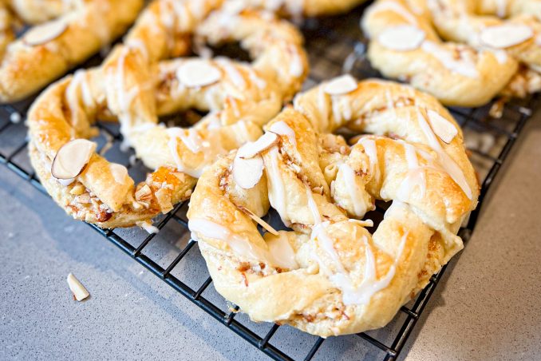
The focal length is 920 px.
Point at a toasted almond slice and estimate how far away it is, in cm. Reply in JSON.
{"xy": [506, 35], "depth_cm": 37.2}
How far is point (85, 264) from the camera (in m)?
0.340
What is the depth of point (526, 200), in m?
0.360
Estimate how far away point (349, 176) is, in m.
0.317
